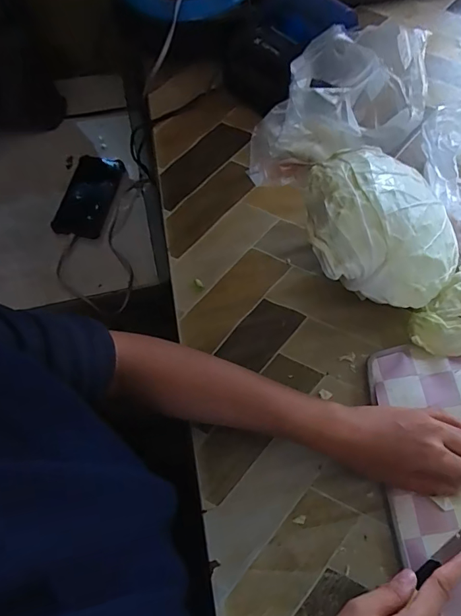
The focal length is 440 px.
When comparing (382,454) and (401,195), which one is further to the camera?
(401,195)

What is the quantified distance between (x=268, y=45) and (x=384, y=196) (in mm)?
318

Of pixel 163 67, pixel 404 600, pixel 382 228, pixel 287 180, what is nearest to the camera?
pixel 404 600

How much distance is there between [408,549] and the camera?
339mm

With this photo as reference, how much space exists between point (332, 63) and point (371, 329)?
257 mm

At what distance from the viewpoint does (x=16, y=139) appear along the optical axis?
866 mm

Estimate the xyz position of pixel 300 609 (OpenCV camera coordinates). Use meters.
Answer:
(0.059, 0.255, 0.336)

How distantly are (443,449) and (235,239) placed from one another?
1.054 feet

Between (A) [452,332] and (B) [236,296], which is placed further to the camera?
(B) [236,296]

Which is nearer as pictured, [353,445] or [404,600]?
[404,600]

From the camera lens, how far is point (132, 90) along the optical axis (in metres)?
0.944

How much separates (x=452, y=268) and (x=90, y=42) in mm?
782

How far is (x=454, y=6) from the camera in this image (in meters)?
0.736

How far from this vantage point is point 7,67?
0.899 m

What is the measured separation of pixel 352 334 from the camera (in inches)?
17.63

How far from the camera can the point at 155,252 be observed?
721 mm

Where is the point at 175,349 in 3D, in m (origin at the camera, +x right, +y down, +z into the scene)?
(-0.045, 0.039, 0.385)

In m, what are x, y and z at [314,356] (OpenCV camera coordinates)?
(0.089, 0.053, 0.443)

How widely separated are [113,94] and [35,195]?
0.285 m

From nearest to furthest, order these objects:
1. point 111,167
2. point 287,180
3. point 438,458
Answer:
point 438,458 → point 287,180 → point 111,167

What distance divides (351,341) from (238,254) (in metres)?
0.166

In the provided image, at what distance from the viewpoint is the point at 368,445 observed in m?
0.344

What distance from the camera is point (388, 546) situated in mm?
352
